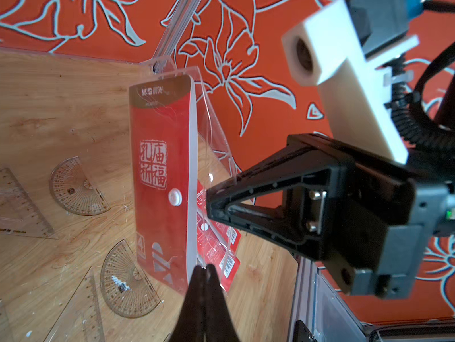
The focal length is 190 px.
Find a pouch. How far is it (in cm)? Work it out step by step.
Location: (161, 177)
Edges: (161, 74), (171, 288)
Size in the image = sqrt((171 - 161)**2 + (288 - 74)**2) = 214 px
Actual size ~ 16.3 cm
Distance from the camera = focal length * actual size / size in the image = 190 * 16.3 / 214 = 14.5 cm
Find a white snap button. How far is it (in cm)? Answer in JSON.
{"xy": [175, 198], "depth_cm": 14.5}
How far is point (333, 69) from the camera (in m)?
0.10
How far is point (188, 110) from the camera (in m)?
0.13
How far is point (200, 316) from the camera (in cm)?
6.5
